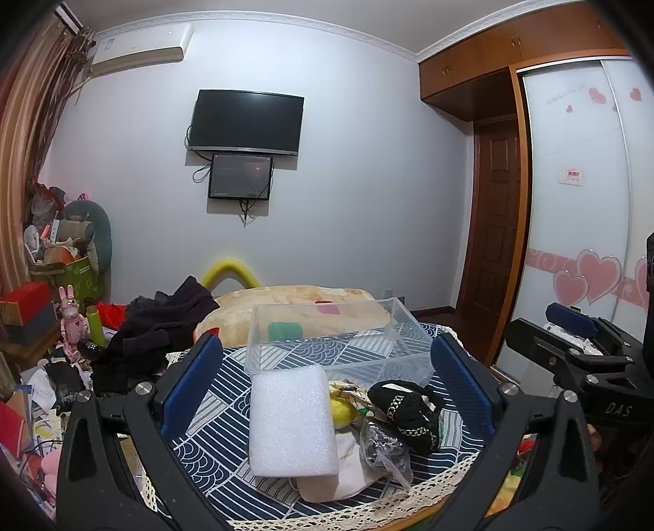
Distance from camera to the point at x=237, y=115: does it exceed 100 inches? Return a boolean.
False
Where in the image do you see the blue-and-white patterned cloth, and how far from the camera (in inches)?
x=213, y=445, 8.2 inches
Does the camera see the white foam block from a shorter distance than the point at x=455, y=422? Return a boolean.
True
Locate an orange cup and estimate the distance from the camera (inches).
No orange cup in view.
